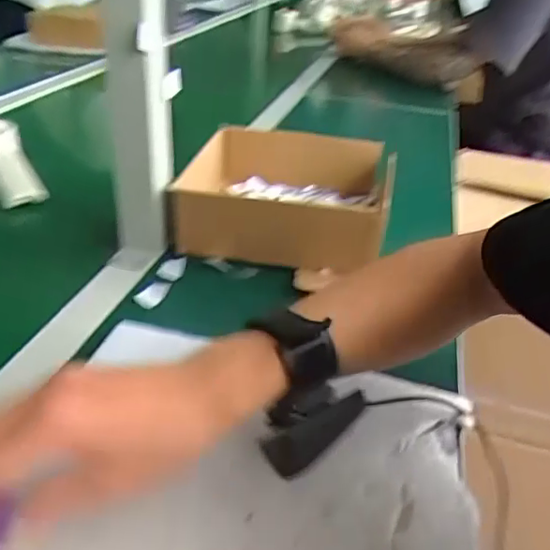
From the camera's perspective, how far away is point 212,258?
1.921ft

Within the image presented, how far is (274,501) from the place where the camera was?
0.349 meters

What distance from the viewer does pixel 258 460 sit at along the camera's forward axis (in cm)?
35.8

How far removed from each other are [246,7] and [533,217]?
89.11 inches

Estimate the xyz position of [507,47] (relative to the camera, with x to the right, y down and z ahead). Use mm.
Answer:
(494, -484, 1237)

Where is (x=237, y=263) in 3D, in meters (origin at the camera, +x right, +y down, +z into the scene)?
(-0.037, -0.011, 0.578)

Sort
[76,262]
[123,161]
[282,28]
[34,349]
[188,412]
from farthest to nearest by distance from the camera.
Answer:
[282,28]
[76,262]
[123,161]
[34,349]
[188,412]

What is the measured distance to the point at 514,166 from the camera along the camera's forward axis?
1103 millimetres

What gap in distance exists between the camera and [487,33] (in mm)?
1241

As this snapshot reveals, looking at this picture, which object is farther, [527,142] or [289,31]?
[289,31]

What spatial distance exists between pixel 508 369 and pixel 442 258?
1.687ft

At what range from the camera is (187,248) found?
1.924 ft

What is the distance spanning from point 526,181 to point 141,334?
85.2cm

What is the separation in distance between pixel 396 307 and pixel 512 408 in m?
0.607

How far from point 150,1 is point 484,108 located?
0.994 m

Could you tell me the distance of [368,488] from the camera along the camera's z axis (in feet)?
1.170

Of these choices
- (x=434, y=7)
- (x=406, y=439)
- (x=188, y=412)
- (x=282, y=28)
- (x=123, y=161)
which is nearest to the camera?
(x=188, y=412)

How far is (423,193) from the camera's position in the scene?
106.4cm

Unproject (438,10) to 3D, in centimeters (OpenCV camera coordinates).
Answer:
(70.2, -113.9, 251.1)

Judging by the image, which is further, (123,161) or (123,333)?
(123,161)

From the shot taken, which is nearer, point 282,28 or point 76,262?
point 76,262

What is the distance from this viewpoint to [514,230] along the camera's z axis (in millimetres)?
371

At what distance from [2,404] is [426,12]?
2.433 metres
